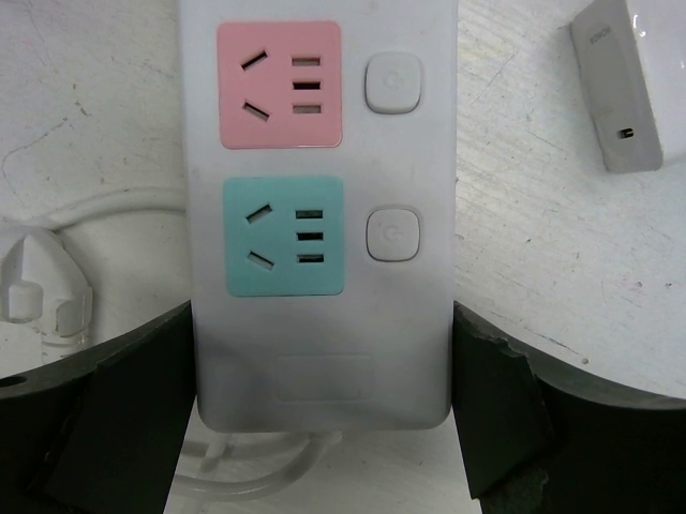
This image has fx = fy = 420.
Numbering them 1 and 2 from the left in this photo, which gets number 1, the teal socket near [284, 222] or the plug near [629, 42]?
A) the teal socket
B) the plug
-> A
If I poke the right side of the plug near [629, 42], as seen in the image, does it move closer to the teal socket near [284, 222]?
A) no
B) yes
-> B
